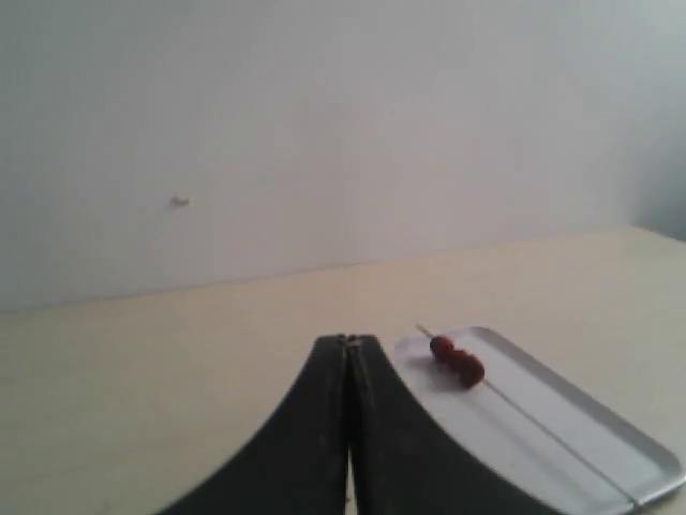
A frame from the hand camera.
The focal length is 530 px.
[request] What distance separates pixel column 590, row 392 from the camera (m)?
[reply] 0.500 meters
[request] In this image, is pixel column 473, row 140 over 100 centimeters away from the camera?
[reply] No
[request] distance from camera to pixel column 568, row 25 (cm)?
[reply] 76.8 centimeters
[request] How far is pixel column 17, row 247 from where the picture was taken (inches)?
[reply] 23.5 inches
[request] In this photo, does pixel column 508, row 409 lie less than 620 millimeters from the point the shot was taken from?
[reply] Yes
